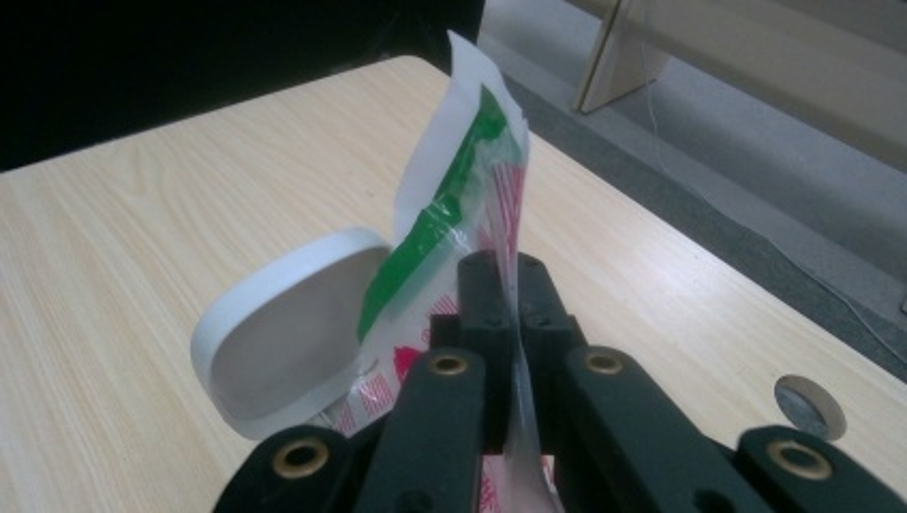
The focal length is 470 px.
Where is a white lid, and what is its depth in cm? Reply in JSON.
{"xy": [274, 345], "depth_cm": 14.2}
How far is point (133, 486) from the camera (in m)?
0.25
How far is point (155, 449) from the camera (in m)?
0.26
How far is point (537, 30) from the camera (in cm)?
221.3
